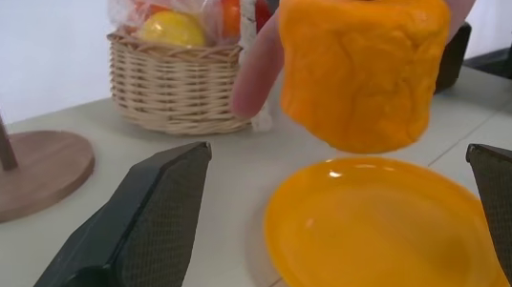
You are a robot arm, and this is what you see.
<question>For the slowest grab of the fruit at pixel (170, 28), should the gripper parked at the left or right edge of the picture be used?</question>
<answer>Right.</answer>
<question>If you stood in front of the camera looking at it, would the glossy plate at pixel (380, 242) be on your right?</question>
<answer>No.</answer>
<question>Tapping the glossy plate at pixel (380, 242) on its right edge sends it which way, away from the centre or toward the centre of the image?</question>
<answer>Toward the centre.</answer>
